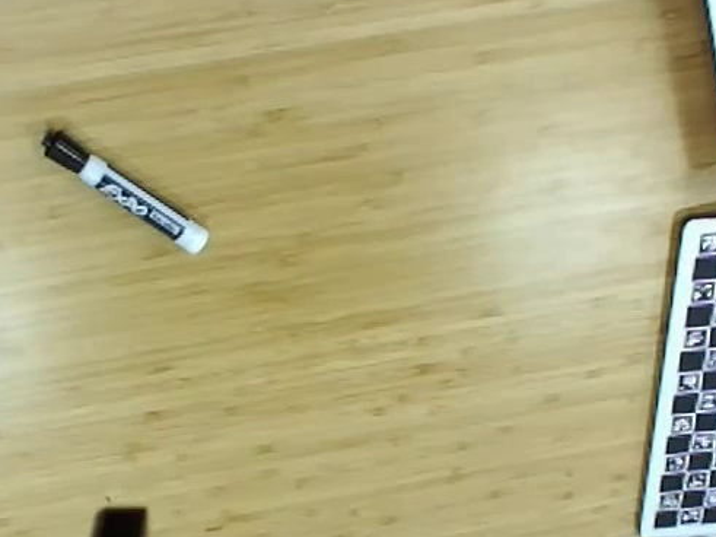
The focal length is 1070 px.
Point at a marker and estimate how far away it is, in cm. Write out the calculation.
Position in the image: (164, 218)
Edges: (45, 138), (205, 246)
Apparent span = √((205 - 45)² + (246 - 138)²) = 193 px
Physical span ≈ 12.0 cm
Distance = focal length × physical span / apparent span = 1070 × 12.0 / 193 = 66.5 cm
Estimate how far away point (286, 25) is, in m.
0.646
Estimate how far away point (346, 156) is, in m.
0.701
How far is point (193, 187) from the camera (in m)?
0.695
